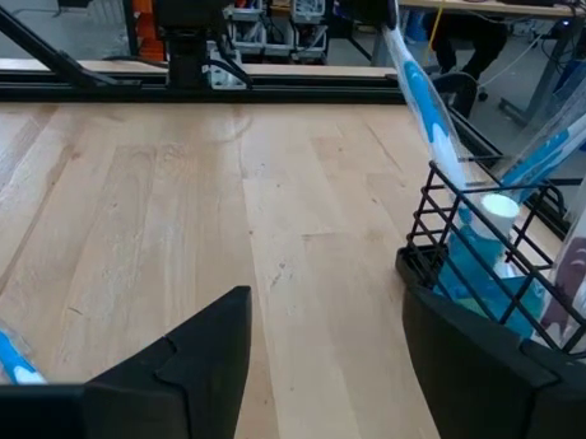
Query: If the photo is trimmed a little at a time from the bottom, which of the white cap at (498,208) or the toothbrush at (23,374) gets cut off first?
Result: The toothbrush.
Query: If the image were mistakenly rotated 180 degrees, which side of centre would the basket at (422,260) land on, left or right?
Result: Left.
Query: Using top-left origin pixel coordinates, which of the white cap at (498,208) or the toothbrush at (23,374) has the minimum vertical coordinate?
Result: The white cap.
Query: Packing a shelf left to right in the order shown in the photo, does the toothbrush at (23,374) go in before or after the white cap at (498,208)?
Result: Before.
